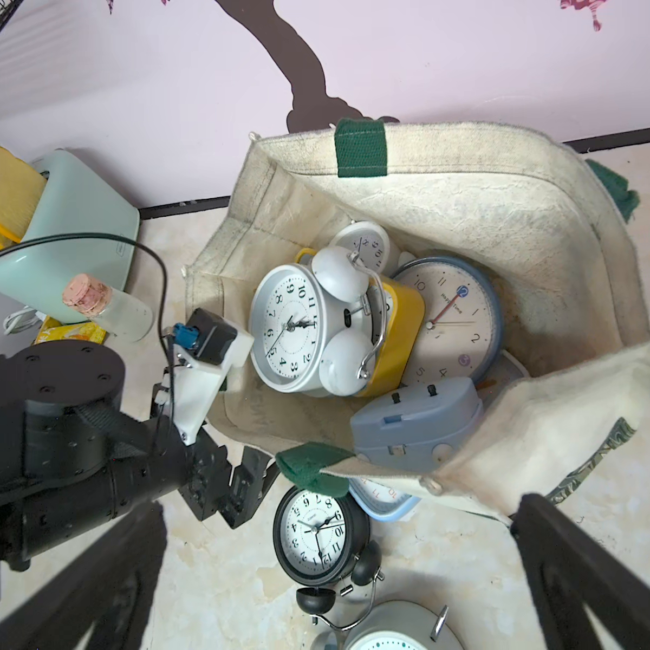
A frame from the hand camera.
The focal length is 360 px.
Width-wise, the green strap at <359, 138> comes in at 41 mm.
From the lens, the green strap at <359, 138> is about 277 mm away.
